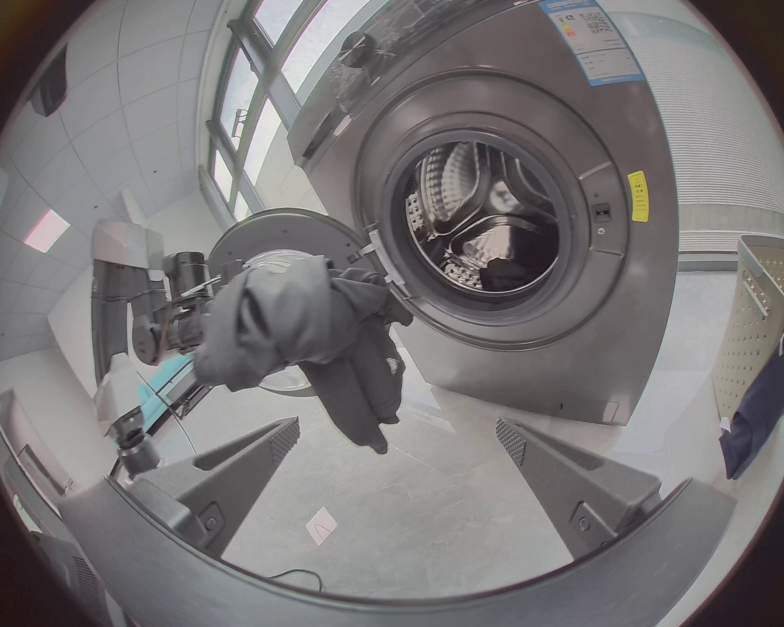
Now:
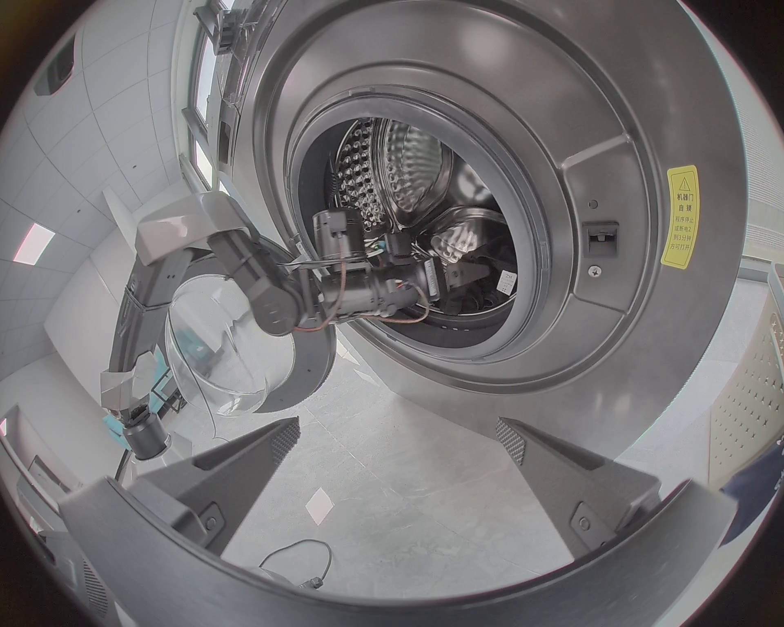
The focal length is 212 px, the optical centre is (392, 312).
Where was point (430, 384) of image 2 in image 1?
[477, 356]
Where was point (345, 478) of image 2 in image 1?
[384, 467]
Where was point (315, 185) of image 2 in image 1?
[404, 183]
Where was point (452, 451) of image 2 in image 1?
[491, 428]
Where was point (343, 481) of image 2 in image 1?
[382, 470]
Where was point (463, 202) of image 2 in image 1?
[494, 212]
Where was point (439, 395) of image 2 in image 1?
[484, 368]
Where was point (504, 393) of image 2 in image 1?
[548, 343]
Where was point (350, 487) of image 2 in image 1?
[391, 474]
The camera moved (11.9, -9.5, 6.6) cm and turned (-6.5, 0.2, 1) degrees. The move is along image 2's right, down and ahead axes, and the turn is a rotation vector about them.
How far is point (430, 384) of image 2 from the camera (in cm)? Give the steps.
In image 1: (477, 356)
Lens distortion: small
Corrected for the turn = (477, 356) rotated by (6.5, -0.2, -1) degrees = (475, 330)
Parallax in y = 330 - 384 = -54 px
Pixels from centre = 330 - 312 = 18 px
Depth = (focal length * move down - pixels from centre * move ahead) / parallax = (212 * (-9.5) - 18 * 6.6) / (-54) = (-2014 - 118.8) / (-54) = -2132.8 / (-54) = 39.5 cm
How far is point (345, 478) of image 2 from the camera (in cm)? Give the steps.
In image 1: (384, 467)
Lens distortion: too large to triangulate
Depth by eye ≈ 50.3 cm
